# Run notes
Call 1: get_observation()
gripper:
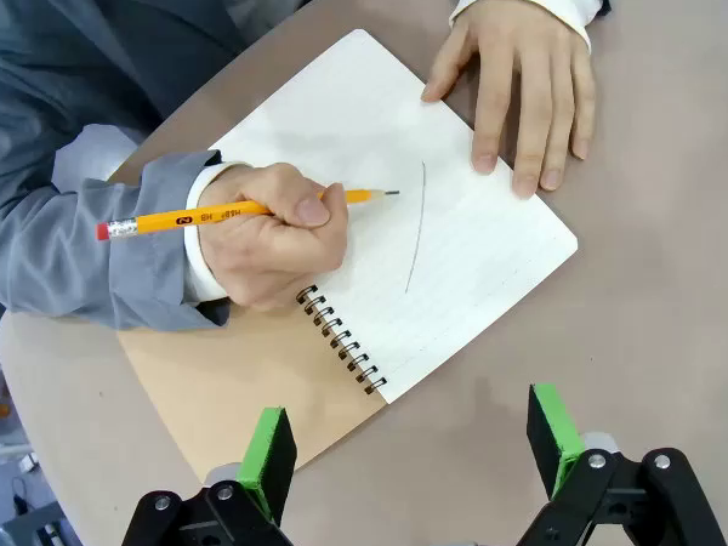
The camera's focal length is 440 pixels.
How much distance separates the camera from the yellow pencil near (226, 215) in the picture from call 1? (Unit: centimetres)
About 19.6 centimeters from the camera.
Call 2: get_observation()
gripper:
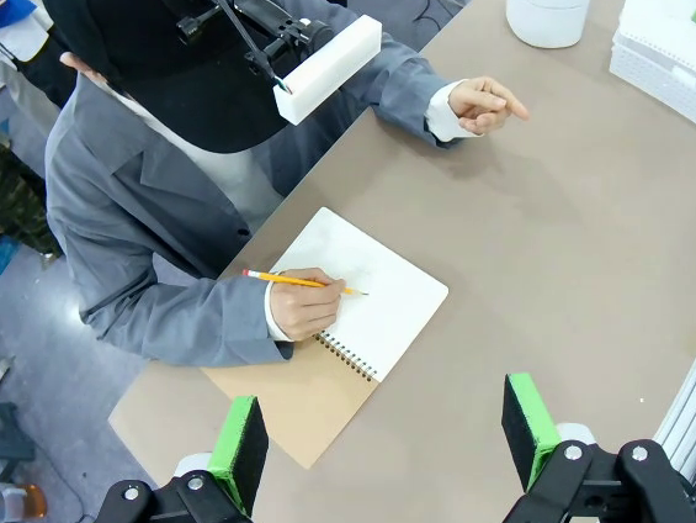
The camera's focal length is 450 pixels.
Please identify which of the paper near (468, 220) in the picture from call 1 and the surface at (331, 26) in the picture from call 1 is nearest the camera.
The paper near (468, 220) in the picture from call 1 sits closer.
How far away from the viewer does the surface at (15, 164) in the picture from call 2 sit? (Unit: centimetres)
Approximately 139.2 centimeters.
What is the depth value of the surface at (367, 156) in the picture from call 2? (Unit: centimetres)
62.8 centimeters.
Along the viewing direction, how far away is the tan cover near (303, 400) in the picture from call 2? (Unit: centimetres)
Depth: 53.3 centimeters.
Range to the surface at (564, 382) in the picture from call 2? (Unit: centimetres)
It's roughly 47.5 centimeters from the lens.
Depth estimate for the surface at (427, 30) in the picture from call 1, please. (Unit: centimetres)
It's about 26.9 centimeters away.
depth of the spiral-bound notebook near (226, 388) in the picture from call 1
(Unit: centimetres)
Roughly 26.5 centimeters from the viewpoint.
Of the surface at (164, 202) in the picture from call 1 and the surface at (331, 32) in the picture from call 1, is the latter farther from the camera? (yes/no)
yes
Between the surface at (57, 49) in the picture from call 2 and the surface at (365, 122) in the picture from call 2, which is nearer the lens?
It's the surface at (365, 122) in the picture from call 2.
